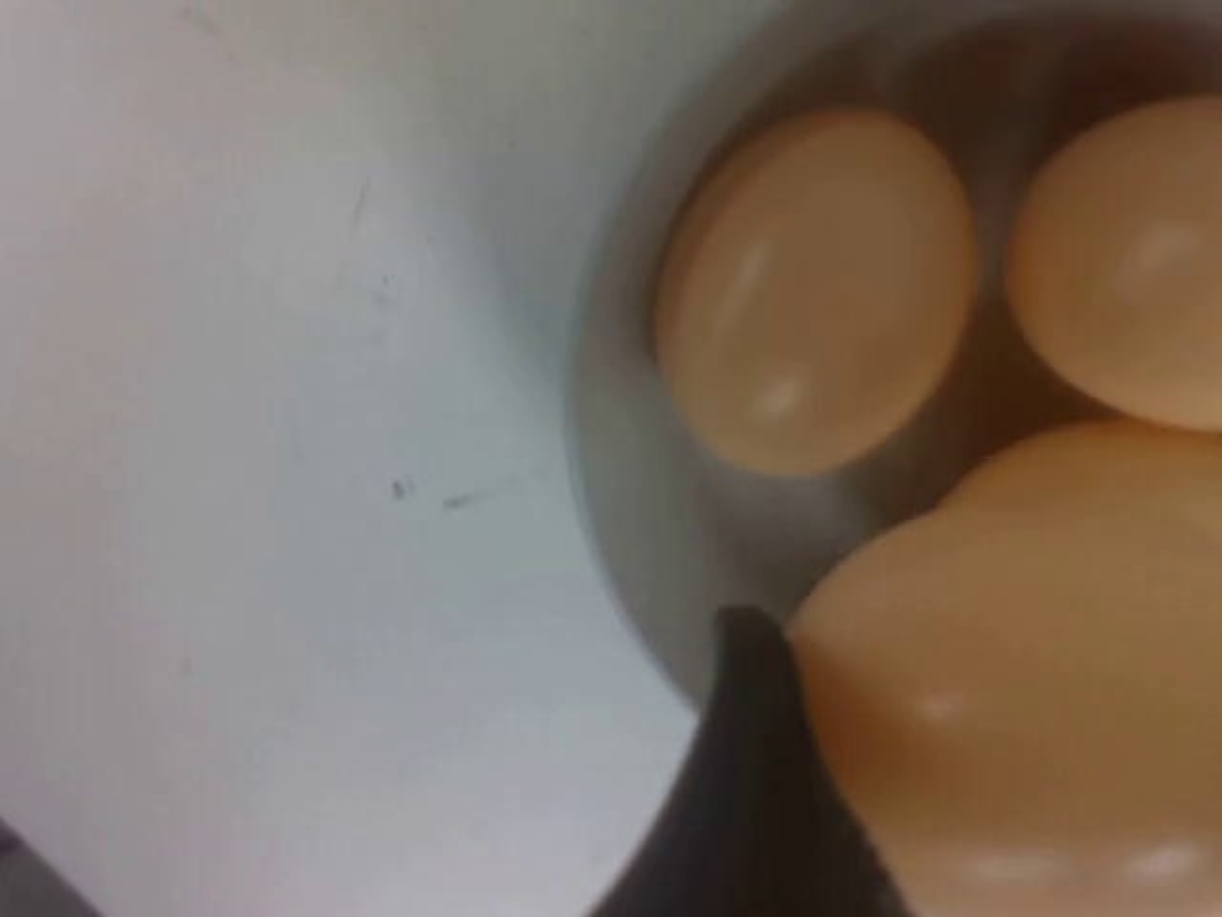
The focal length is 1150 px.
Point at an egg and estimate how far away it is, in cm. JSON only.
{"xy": [816, 291], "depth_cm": 16.0}
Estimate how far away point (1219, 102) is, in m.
0.15
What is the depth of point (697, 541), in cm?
21.2
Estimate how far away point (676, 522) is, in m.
0.21
